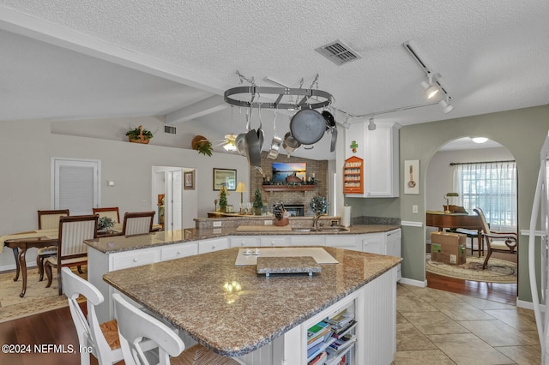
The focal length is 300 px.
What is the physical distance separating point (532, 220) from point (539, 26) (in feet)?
5.05

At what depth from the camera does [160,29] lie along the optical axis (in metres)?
1.80

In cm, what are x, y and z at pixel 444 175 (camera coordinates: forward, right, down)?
(723, 416, -18)

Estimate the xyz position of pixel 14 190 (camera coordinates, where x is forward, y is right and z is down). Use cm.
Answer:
(490, -432, 14)

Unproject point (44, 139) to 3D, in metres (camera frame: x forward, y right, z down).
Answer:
(5.18, -4.03, -0.76)

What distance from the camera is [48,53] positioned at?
8.07ft

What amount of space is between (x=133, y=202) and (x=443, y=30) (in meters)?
6.15

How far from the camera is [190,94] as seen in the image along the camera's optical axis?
497 cm

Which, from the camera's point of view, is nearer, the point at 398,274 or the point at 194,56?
the point at 194,56

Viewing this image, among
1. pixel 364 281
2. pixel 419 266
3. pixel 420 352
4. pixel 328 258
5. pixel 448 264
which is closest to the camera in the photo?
pixel 364 281

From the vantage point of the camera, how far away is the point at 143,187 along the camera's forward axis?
6.42 m

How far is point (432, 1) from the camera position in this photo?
1.53m

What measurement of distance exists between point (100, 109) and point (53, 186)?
169cm

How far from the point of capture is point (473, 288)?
4.06 meters

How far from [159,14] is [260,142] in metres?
1.00

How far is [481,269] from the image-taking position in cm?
493

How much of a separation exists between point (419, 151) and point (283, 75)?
2.69 meters

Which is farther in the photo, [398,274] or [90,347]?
[398,274]

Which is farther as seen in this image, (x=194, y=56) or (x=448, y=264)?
(x=448, y=264)

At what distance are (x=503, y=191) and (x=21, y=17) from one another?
810cm

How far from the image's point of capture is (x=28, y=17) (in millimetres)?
1640

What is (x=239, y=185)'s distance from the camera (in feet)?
25.2

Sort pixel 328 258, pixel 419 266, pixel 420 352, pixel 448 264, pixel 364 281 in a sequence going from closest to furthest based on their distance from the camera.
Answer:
pixel 364 281 < pixel 328 258 < pixel 420 352 < pixel 419 266 < pixel 448 264
